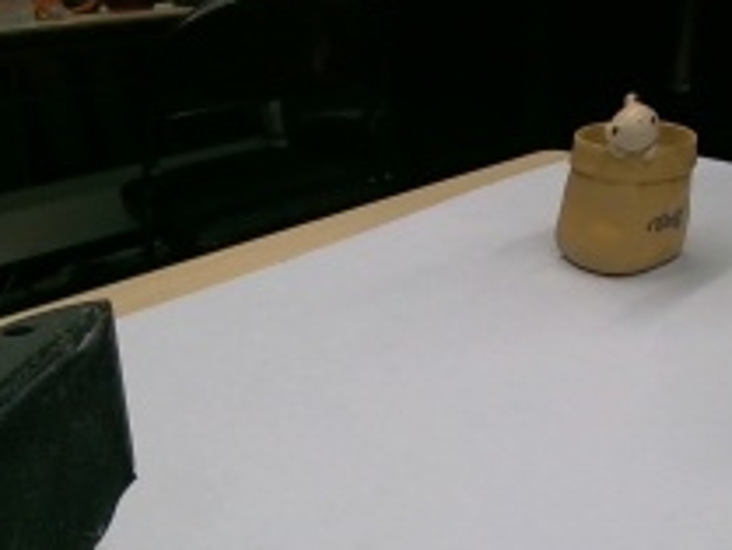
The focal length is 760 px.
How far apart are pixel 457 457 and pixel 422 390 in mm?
54

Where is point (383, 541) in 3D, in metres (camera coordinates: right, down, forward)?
(0.007, 0.098, 0.274)

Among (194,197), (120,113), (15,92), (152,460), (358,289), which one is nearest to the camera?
(152,460)

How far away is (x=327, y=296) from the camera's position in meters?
0.472

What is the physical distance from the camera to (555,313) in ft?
1.388

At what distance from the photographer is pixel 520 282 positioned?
1.528 ft

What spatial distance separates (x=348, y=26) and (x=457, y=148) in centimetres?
43.6

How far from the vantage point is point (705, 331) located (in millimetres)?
391

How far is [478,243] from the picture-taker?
20.93 inches

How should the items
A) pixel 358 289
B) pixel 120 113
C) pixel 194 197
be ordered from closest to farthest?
1. pixel 358 289
2. pixel 194 197
3. pixel 120 113

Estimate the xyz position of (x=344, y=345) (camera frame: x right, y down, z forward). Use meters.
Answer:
(-0.011, 0.038, 0.414)

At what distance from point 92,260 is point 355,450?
1.874 metres

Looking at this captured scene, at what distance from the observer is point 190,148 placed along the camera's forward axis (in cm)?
187.7

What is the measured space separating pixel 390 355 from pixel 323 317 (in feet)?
0.205

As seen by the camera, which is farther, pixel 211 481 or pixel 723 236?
pixel 723 236

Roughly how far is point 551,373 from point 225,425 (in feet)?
0.516

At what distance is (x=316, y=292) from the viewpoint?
477mm

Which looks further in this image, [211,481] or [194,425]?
[194,425]

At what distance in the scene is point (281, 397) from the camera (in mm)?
371

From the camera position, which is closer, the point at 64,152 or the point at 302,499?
the point at 302,499

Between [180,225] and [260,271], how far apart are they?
0.861m

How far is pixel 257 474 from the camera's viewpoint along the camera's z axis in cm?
31.7

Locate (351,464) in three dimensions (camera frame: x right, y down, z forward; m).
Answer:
(-0.006, 0.080, 0.317)
